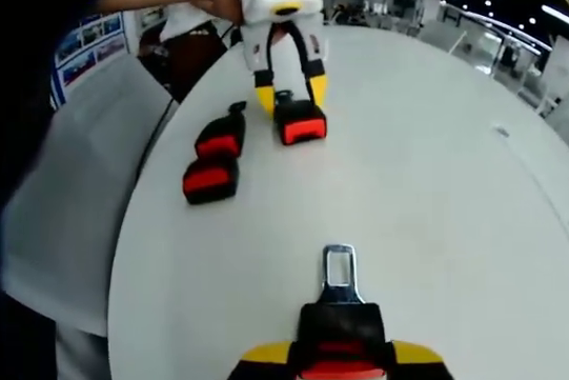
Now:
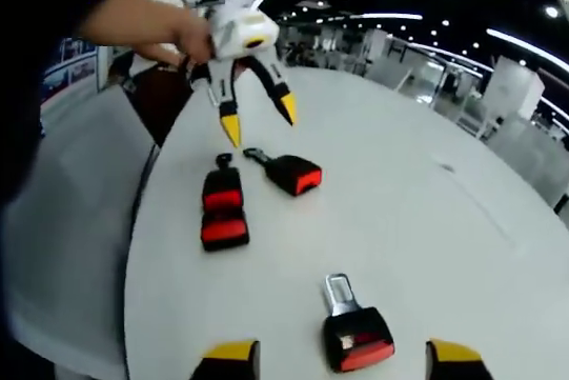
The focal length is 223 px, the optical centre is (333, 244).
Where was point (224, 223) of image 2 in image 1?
[207, 171]
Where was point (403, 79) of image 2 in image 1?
[456, 42]
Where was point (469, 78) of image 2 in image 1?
[527, 54]
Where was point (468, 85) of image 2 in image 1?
[527, 61]
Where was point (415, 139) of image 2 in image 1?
[467, 98]
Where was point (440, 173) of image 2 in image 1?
[492, 137]
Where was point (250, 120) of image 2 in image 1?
[278, 70]
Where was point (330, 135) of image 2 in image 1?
[365, 83]
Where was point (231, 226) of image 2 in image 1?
[213, 175]
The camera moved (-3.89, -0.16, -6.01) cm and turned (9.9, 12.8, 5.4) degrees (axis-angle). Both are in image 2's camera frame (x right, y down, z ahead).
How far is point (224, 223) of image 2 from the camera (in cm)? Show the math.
Same point in image 1: (207, 171)
Lens distortion: too large to triangulate
Estimated depth ≈ 19.8 cm
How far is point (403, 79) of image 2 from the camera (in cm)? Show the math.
Same point in image 1: (456, 42)
Lens distortion: too large to triangulate
Estimated depth ≈ 114.7 cm
